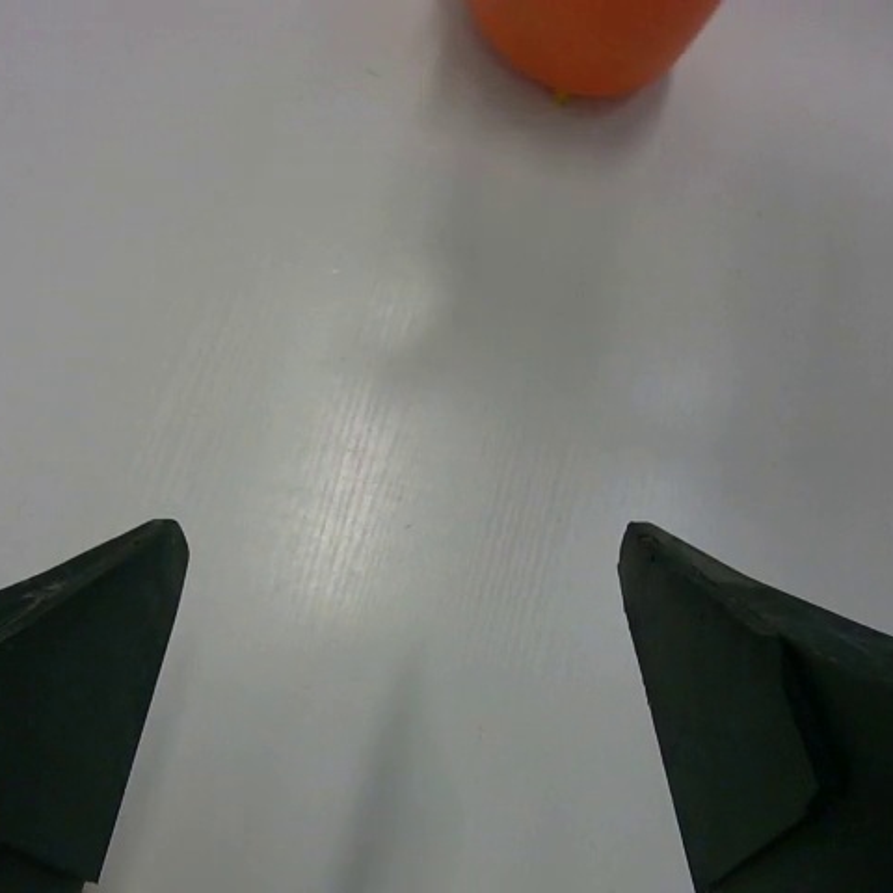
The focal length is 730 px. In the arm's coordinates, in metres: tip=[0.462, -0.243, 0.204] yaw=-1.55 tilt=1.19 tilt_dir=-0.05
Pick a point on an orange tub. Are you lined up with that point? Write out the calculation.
Orange tub: pixel (585, 47)
Going straight down, the gripper lands at: (341, 617)
Gap right in the image ≈ 0.114 m
Gap up in the image ≈ 0.289 m
Image right, in the arm's axes = (cos(yaw), sin(yaw)) = (cos(-1.55), sin(-1.55)) = (0.021, -1.000)
Image up, in the arm's axes = (-sin(yaw), cos(yaw)) = (1.000, 0.021)
Move = gap right × image right + gap up × image up = 0.114 × (0.021, -1.000) + 0.289 × (1.000, 0.021) = (0.291, -0.108) m
Target = tip + move = (0.462, -0.243) + (0.291, -0.108) = (0.753, -0.351) m
Distance to move = √(0.291² + (-0.108)²) = 0.310 m
Lined up (within 0.02 m)? 0.310 ≥ 0.02, so no
